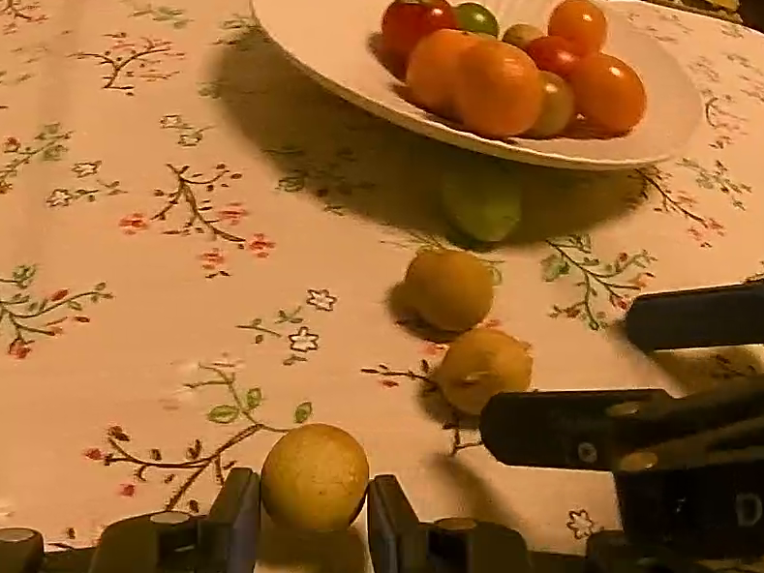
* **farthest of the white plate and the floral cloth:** the white plate
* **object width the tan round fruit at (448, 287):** 3 centimetres
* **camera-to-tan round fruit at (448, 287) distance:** 22 centimetres
